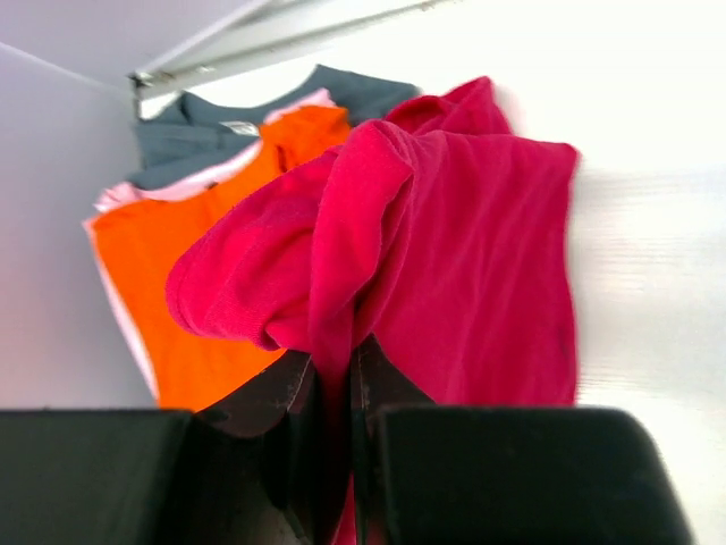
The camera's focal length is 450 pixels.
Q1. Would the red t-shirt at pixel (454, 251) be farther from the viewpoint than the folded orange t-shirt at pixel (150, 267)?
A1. No.

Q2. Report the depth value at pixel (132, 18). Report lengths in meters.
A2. About 0.360 m.

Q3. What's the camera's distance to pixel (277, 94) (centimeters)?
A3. Looks like 36.6 cm.

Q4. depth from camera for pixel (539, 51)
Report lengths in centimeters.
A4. About 28.1 cm.

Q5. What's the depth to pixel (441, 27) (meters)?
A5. I'd say 0.306 m.

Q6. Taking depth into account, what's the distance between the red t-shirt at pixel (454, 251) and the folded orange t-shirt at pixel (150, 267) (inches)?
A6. My estimate is 10.6 in.

